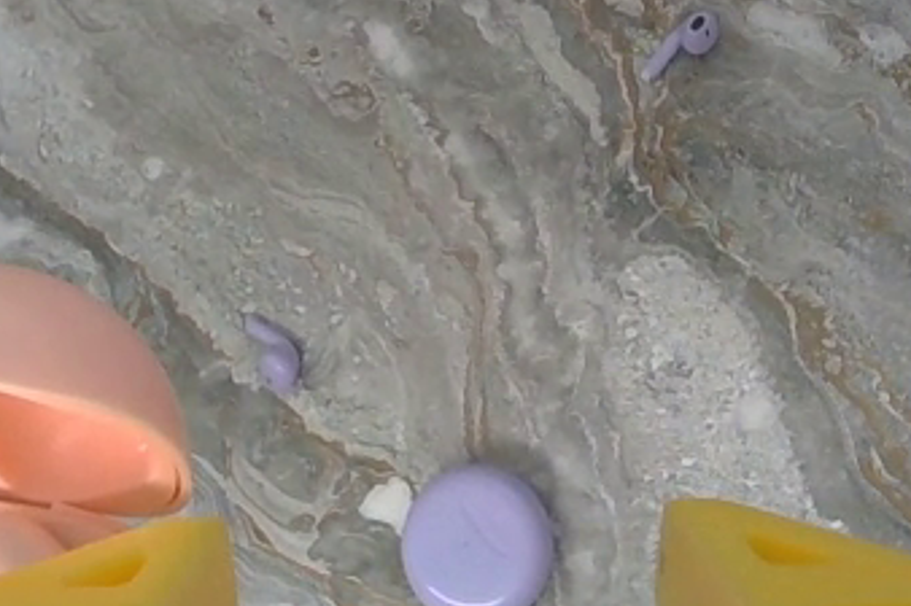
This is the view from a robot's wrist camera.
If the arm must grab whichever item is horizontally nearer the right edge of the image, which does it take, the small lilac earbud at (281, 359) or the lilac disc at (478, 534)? the lilac disc
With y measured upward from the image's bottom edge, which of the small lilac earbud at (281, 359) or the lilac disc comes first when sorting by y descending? the small lilac earbud
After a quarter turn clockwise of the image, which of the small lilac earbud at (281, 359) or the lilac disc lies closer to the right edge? the small lilac earbud
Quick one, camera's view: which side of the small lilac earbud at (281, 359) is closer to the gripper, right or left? right
